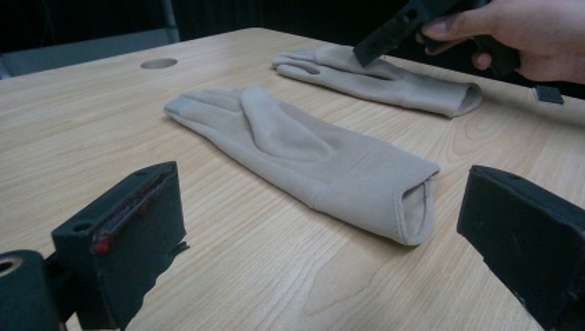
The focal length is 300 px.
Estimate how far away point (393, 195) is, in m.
0.168
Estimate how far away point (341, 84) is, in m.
0.331
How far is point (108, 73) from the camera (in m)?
0.392
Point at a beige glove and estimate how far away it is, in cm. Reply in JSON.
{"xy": [326, 66], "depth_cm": 37.3}
